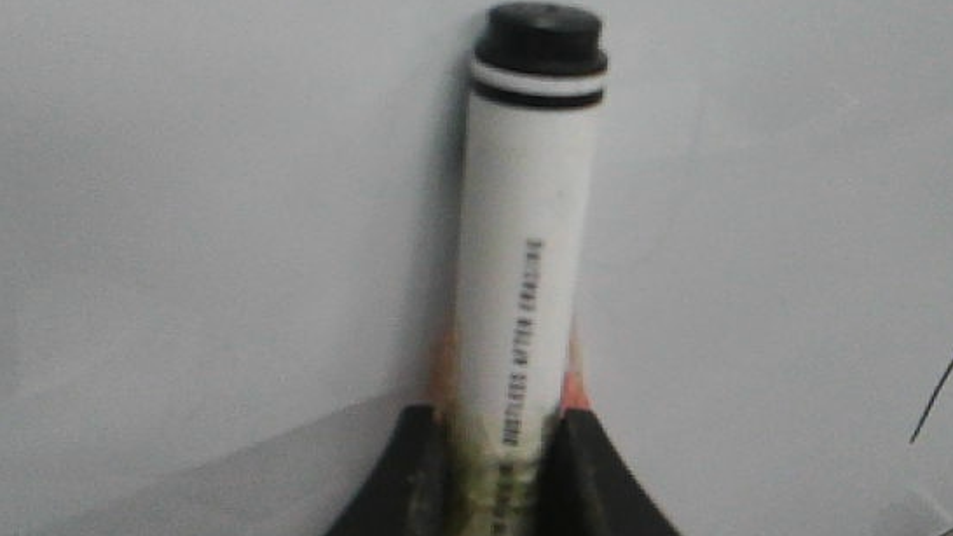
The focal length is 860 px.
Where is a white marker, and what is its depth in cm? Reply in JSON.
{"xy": [540, 63], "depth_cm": 8.9}
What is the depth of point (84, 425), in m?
0.102
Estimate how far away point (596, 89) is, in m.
0.091
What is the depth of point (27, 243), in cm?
8.6
